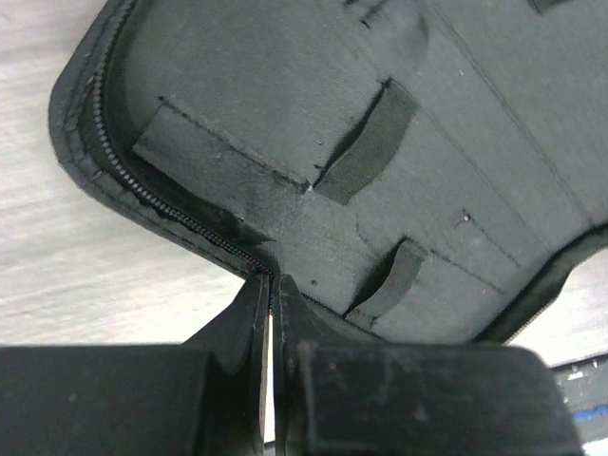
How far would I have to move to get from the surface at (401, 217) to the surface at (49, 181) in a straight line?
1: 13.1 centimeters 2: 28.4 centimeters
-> 1
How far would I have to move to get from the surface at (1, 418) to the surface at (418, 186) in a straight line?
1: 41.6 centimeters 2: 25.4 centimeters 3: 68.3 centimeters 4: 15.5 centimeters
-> 4
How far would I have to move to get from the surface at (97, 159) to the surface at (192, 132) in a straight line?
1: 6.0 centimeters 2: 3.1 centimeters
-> 2
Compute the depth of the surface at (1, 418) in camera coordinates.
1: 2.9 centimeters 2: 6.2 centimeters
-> 1
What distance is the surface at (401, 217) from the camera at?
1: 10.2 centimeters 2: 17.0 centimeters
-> 2
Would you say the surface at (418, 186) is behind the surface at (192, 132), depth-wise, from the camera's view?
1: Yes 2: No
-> 1
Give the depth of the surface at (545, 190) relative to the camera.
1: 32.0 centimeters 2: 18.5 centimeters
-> 2
